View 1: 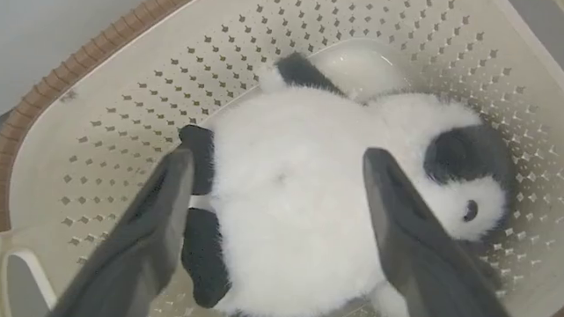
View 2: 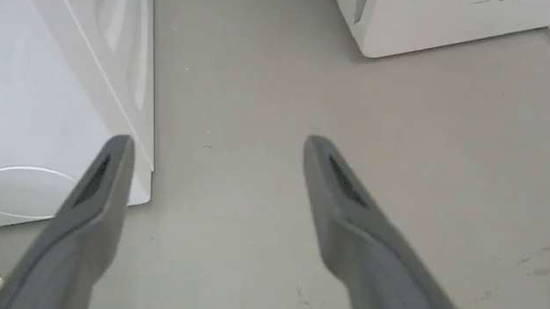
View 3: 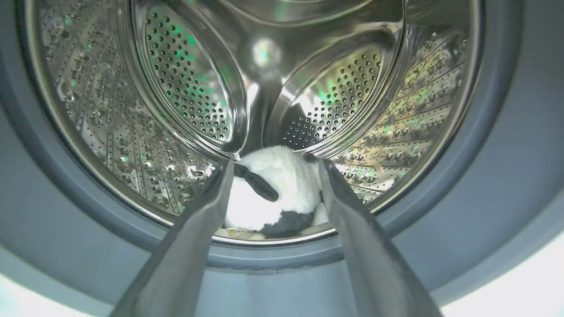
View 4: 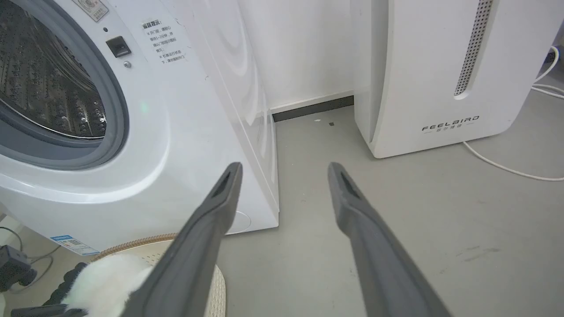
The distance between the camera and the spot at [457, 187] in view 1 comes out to 249 millimeters.
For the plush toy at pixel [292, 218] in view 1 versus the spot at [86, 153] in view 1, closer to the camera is the plush toy at pixel [292, 218] in view 1.
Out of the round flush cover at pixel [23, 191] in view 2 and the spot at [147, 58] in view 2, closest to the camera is the round flush cover at pixel [23, 191] in view 2.
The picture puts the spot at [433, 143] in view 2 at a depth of 537 millimeters.
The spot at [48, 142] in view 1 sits 250 millimeters from the camera.
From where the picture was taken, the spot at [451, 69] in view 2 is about 596 millimeters away.
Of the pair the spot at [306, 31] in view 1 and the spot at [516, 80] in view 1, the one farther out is the spot at [306, 31] in view 1.
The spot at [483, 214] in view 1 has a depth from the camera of 258 millimeters.
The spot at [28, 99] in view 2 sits 310 millimeters from the camera.
